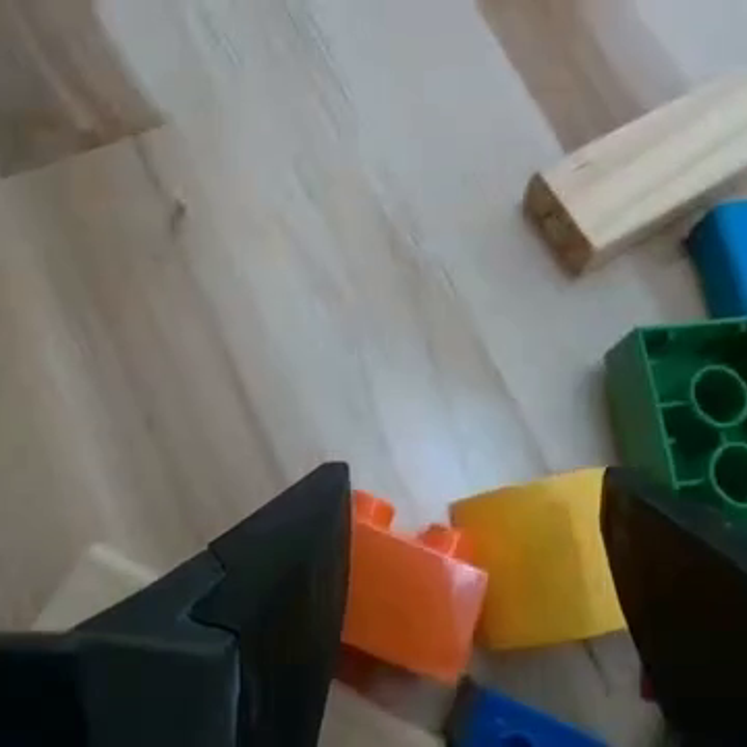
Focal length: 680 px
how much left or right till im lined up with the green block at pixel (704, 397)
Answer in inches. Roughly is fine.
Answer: 2 to the right
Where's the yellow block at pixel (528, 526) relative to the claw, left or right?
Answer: right
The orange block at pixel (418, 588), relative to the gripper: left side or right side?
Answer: left
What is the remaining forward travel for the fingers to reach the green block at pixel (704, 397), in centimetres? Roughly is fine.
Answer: 4
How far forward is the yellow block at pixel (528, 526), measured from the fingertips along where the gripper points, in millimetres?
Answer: 14
